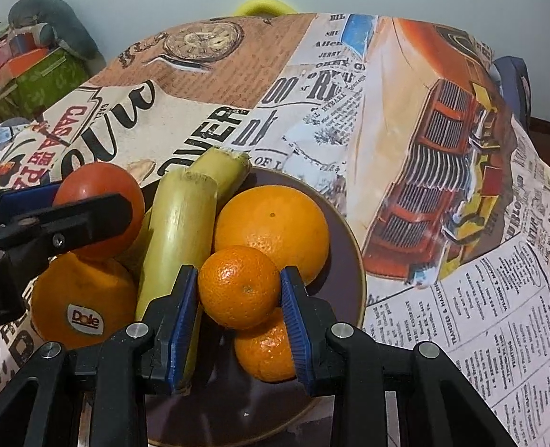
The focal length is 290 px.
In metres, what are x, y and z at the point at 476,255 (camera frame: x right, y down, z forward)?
(0.137, 0.024, 0.165)

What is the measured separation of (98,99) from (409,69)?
1.395 ft

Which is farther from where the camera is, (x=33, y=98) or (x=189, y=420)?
(x=33, y=98)

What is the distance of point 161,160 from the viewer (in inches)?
10.49

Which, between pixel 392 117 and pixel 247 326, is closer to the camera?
pixel 247 326

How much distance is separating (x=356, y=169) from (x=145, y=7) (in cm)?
133.2

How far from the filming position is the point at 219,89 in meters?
0.336

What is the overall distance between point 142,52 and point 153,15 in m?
0.942

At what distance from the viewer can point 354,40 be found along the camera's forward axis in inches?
13.32

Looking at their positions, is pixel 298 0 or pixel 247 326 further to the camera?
pixel 298 0

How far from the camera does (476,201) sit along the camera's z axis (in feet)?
0.618

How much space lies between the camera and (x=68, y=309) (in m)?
0.109

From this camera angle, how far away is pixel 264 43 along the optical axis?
15.11 inches

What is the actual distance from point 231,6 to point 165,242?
4.008 ft

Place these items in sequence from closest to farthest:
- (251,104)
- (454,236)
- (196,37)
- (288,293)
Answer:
(288,293) < (454,236) < (251,104) < (196,37)

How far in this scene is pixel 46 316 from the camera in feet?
0.351

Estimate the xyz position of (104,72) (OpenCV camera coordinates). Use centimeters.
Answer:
(-28.3, -25.5, 38.8)

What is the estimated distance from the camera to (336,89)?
0.287 meters

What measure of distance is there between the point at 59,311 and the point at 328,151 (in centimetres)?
22.5

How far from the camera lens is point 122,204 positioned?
11.2cm

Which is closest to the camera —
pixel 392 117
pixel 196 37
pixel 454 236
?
pixel 454 236

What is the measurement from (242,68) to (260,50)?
53 millimetres

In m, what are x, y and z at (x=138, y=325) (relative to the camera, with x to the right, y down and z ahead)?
(-0.039, 0.031, 0.076)
